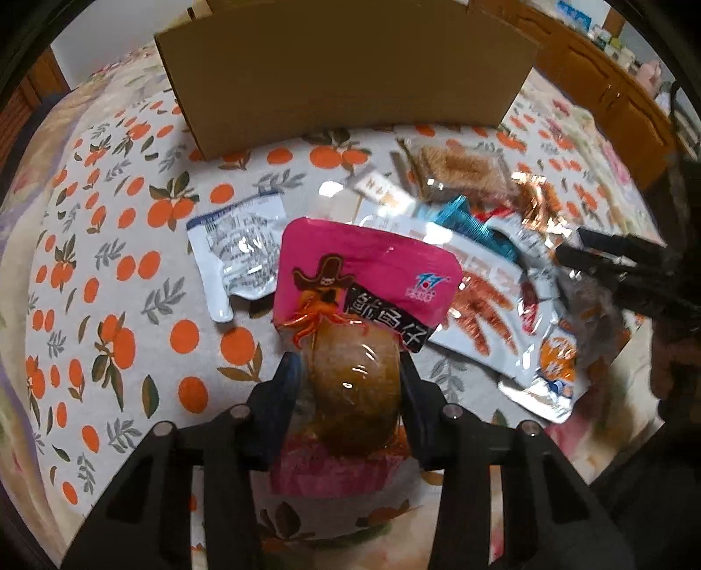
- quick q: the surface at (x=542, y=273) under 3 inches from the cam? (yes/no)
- No.
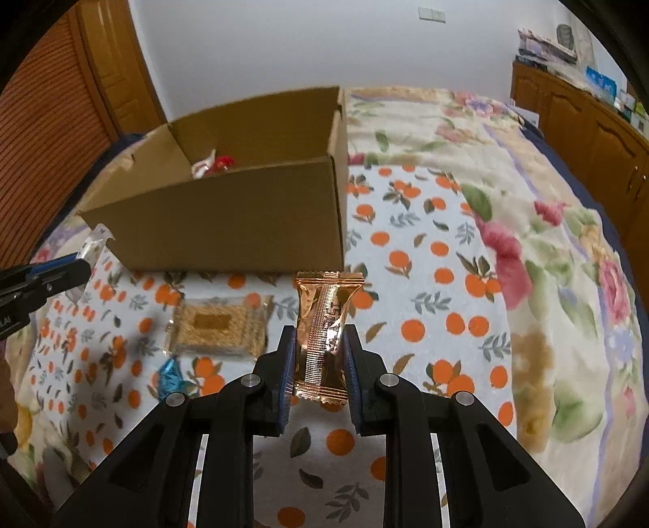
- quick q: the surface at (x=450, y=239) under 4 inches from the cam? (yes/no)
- No.
